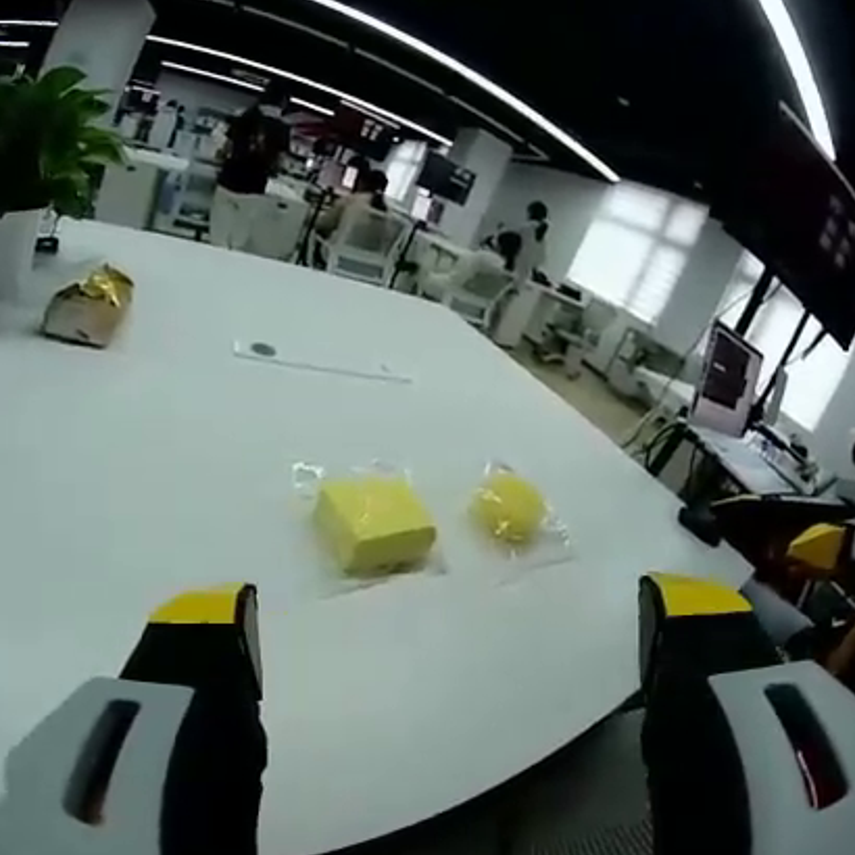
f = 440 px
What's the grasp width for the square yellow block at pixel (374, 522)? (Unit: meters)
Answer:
0.094 m
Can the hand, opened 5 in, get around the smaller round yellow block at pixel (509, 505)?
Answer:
Yes
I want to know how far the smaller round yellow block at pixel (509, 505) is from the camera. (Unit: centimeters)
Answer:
45.1 cm
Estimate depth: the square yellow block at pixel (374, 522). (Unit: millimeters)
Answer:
339 mm
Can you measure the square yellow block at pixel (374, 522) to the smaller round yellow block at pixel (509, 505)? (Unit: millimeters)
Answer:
168 mm
